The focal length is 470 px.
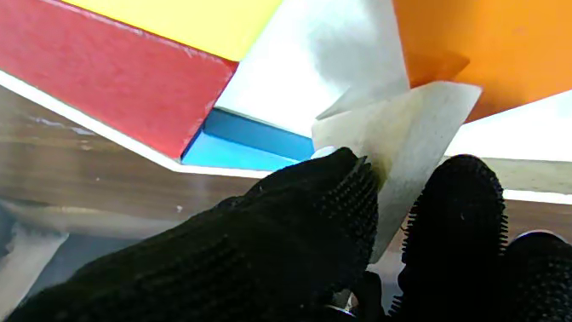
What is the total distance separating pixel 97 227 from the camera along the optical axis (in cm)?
60.2

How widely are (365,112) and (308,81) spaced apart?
16 mm

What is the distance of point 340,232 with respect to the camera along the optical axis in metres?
0.085

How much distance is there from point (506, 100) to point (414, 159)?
20mm

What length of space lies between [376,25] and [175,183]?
0.242 m

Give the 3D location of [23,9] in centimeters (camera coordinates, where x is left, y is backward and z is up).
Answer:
(4.8, -9.1, 2.7)

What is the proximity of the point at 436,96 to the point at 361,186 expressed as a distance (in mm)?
22

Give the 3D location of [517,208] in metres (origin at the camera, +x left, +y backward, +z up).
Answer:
(-0.100, -0.196, -0.020)

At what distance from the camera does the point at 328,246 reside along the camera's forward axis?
3.19 inches

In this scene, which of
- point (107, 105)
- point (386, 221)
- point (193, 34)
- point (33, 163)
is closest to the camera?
point (193, 34)

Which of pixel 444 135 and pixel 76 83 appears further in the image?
pixel 76 83

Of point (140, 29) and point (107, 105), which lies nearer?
point (140, 29)

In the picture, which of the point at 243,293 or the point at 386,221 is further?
the point at 386,221

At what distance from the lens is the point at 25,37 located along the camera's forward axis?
10.2 cm

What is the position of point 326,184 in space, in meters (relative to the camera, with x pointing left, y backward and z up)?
(-0.008, -0.087, -0.005)

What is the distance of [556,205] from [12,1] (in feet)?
0.611

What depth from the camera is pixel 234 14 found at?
78mm

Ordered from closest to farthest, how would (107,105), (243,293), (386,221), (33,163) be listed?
(243,293) < (386,221) < (107,105) < (33,163)

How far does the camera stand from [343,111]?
0.122m

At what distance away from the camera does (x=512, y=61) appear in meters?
0.076

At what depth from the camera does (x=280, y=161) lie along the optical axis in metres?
0.153

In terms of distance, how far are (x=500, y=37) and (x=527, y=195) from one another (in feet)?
0.269

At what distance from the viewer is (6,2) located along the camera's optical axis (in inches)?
3.51
